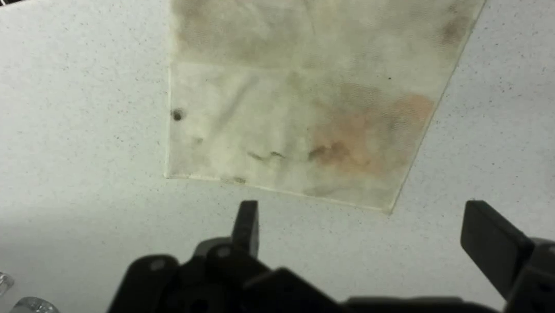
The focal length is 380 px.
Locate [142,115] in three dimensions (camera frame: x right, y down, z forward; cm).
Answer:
(-15.9, -4.8, 45.0)

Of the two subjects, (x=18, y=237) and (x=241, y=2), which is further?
(x=18, y=237)

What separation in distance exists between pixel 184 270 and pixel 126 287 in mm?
18

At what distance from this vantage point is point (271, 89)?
413 millimetres

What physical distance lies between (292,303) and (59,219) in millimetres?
578

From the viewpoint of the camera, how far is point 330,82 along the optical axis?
400 mm

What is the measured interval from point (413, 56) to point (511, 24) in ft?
0.29

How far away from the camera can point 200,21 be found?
385 millimetres

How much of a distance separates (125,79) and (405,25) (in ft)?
0.99

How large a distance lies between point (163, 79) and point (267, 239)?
0.26 meters

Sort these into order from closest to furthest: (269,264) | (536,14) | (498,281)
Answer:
(498,281), (536,14), (269,264)

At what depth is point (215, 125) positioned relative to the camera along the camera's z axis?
0.45 meters

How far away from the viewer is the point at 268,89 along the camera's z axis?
0.41 m

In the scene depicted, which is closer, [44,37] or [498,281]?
[498,281]

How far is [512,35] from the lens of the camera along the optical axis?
355 millimetres

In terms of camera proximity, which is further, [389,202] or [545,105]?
[389,202]

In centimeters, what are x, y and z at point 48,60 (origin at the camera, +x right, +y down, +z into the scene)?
(-25.4, -10.6, 42.8)

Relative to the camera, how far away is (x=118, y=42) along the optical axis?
407mm

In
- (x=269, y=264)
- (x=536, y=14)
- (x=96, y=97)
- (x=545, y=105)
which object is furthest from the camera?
(x=269, y=264)

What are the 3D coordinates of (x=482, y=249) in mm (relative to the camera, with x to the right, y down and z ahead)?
(77, 35, 141)

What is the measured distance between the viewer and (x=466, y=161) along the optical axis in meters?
0.44

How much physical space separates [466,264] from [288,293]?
1.728 ft

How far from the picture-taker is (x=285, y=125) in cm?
43.1
